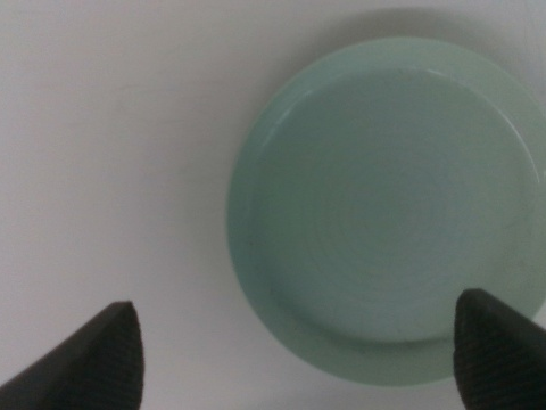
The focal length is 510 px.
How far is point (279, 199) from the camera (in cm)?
28.7
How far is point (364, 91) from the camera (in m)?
0.29
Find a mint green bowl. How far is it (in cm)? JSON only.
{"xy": [399, 197], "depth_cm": 28.9}
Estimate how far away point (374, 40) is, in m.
0.28
